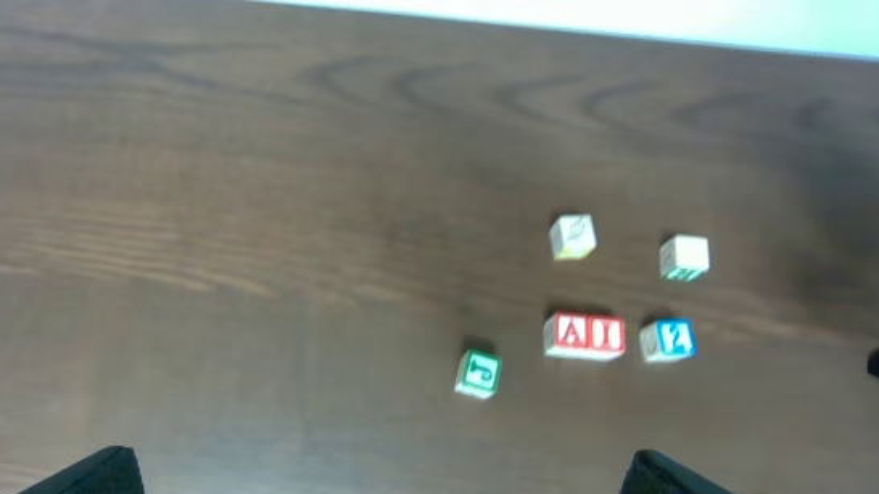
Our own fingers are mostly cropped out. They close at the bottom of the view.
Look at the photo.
The Euclidean distance from the gripper fingertips to the blue-faced cube seen at [665, 337] is 0.43 m.
